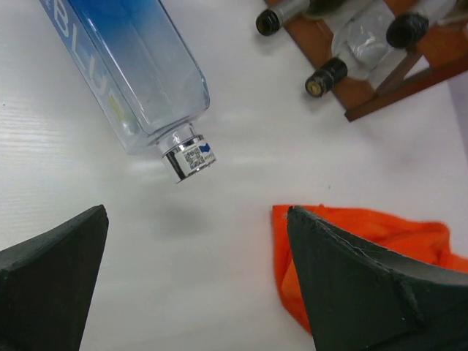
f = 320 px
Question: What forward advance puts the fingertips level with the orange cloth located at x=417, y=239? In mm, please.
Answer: About 100 mm.

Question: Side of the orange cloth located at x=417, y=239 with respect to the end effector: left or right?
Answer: Right.

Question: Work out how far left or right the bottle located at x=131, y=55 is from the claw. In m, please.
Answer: Left by 0.043 m.

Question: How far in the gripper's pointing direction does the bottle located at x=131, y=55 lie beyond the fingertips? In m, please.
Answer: About 0.108 m.

